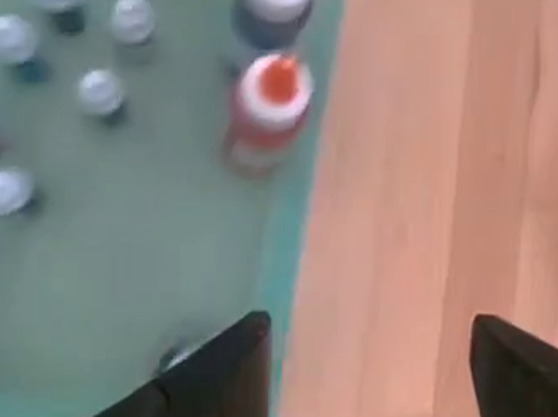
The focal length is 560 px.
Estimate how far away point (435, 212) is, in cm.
33.2
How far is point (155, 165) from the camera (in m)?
0.298
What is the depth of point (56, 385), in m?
0.280
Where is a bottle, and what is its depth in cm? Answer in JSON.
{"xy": [275, 87], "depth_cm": 21.8}
